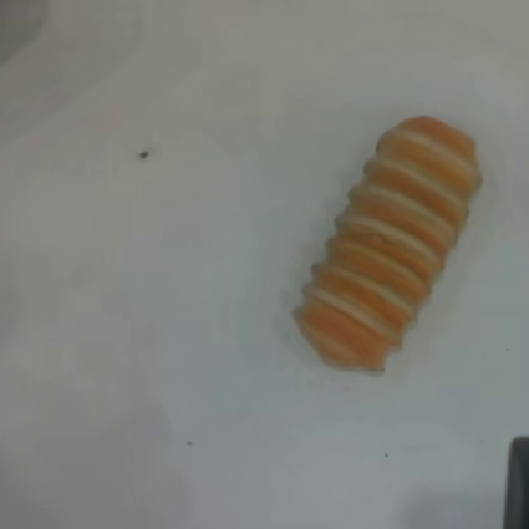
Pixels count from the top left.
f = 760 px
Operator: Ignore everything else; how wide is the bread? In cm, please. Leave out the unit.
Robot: 6.2
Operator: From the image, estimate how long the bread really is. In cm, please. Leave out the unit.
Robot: 14.6
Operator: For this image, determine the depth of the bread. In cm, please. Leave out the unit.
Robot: 39.0
